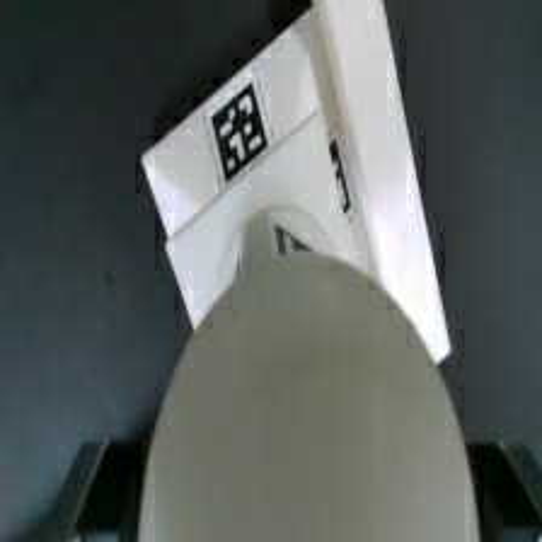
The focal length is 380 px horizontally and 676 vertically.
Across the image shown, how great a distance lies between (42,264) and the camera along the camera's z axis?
0.187 meters

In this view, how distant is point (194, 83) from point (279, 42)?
0.136ft

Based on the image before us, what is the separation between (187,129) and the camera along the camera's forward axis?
0.560 feet

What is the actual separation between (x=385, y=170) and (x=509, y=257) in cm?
9.3

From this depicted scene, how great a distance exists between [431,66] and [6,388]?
233 mm

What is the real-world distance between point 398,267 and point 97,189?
0.142m

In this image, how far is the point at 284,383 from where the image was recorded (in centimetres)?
6.9

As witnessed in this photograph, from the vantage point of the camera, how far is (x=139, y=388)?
0.663 feet

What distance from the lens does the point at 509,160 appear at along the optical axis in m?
0.198

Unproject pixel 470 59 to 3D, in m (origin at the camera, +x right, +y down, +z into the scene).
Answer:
(0.096, -0.057, 0.187)

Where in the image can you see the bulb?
[303, 400]

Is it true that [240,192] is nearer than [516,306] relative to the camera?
Yes

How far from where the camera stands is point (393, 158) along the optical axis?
0.163 meters

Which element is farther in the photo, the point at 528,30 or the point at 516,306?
the point at 516,306

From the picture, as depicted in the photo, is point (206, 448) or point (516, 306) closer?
point (206, 448)

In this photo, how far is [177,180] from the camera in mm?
170

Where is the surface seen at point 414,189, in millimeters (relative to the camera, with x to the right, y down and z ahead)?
(61, -19, 167)

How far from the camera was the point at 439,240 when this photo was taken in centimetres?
20.3
